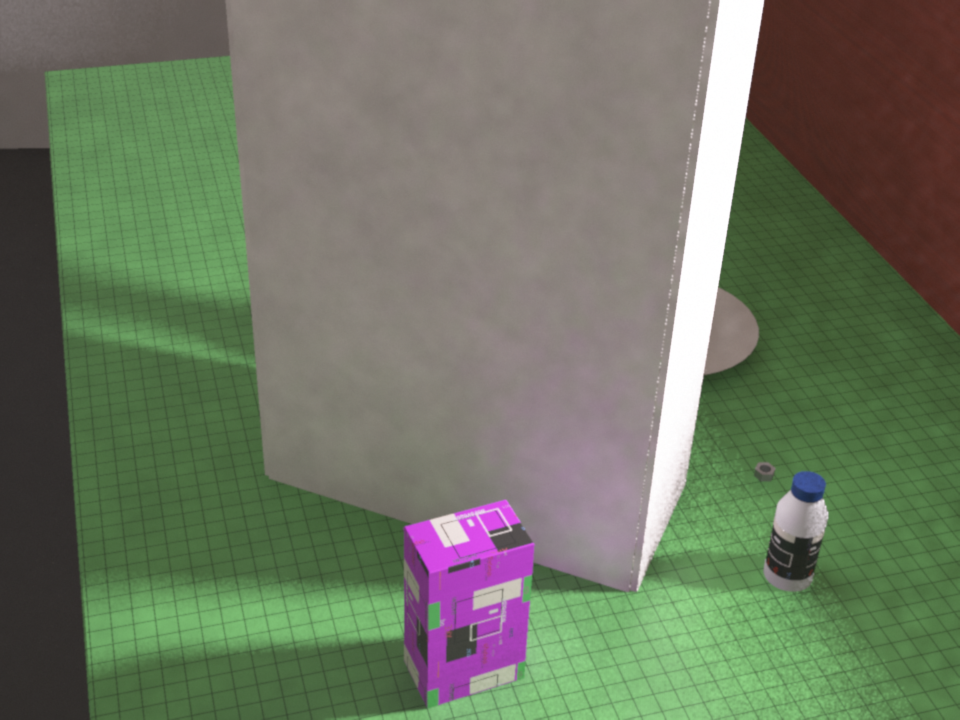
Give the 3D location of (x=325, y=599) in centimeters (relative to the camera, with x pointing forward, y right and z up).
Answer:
(127.7, -14.6, -22.7)

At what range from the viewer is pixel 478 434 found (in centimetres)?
126.1

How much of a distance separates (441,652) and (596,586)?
0.219 meters

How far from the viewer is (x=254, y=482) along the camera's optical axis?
1.408m

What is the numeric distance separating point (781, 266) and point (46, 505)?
62.83 inches

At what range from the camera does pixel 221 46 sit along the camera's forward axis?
12.279 ft

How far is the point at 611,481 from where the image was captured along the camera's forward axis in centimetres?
122.8

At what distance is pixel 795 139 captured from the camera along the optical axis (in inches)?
78.51

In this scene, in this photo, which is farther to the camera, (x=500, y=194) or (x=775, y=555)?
(x=775, y=555)

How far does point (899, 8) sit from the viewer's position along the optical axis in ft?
5.548

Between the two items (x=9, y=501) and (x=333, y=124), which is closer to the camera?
(x=333, y=124)

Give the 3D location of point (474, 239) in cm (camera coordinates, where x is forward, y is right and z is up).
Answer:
(114.1, -0.5, 10.2)

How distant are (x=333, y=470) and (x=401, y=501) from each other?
0.253 ft

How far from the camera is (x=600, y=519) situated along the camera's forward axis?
1.259m

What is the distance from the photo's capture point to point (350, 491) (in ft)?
4.509

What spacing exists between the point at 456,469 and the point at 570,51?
45.1cm

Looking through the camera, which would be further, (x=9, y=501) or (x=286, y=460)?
(x=9, y=501)

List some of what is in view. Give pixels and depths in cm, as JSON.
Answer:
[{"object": "box", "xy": [466, 602], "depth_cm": 111.7}, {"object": "bottle", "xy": [797, 534], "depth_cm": 126.2}]
